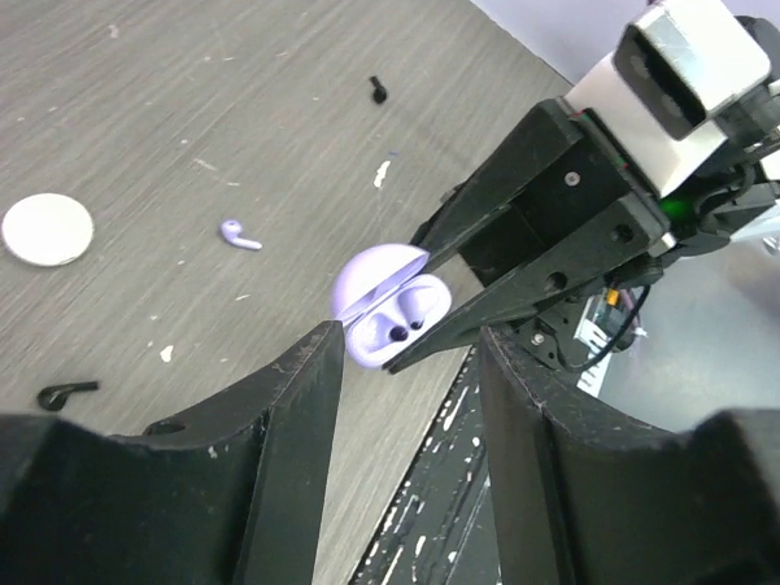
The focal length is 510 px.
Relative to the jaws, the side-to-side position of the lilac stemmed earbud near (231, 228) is 0.138 m left.
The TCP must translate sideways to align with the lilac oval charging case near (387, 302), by 0.009 m left.
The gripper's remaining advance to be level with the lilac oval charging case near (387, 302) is 0.041 m.
